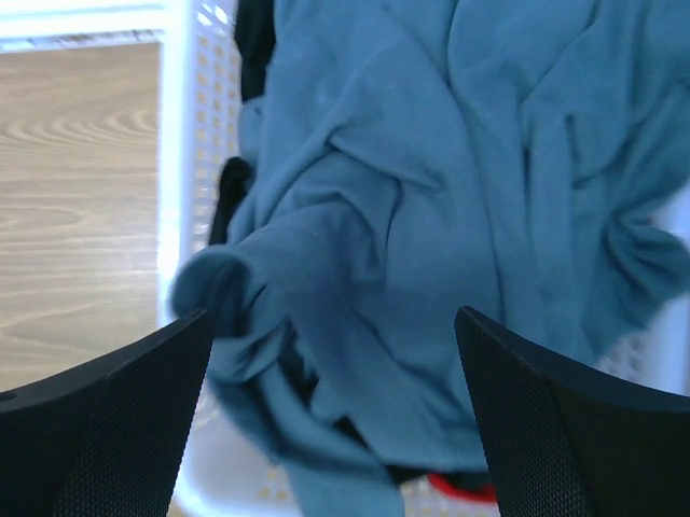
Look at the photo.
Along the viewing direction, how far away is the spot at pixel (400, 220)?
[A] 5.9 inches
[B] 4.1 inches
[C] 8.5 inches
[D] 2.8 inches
[C]
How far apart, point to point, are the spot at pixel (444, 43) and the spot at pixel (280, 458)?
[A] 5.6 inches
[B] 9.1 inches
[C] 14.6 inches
[B]
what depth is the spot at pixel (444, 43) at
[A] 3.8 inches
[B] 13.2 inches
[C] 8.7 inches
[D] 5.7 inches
[C]
